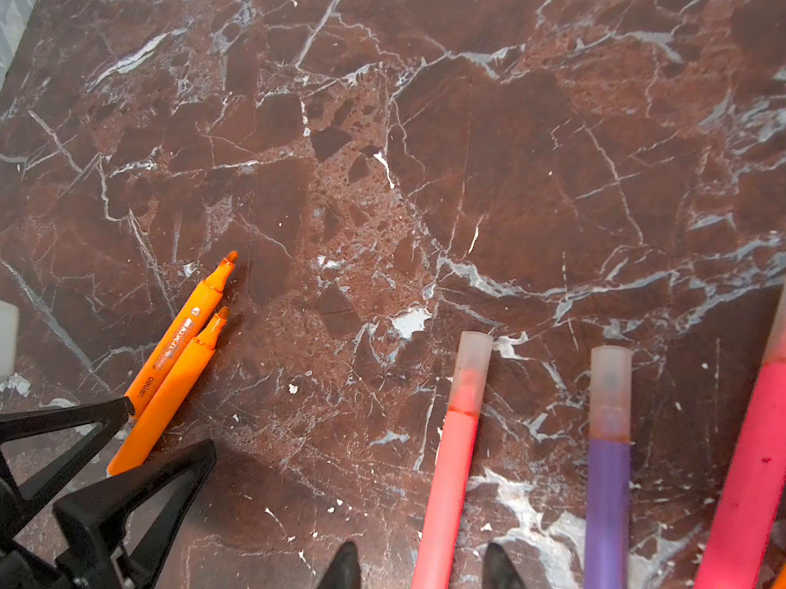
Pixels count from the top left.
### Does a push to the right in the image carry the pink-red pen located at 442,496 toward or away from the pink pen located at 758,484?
toward

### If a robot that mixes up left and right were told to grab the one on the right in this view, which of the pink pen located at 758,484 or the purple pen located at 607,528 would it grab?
the purple pen

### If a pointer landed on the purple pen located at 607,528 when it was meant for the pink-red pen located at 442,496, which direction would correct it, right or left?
left

